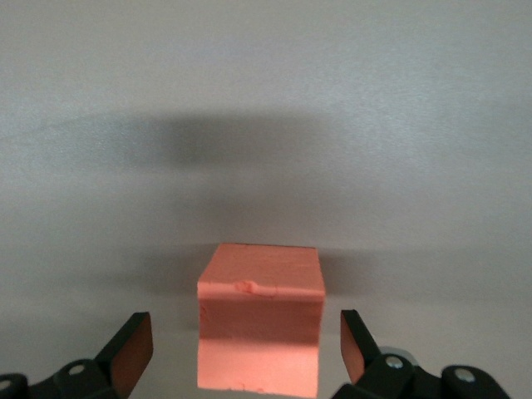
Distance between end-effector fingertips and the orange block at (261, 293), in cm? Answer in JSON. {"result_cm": 2}
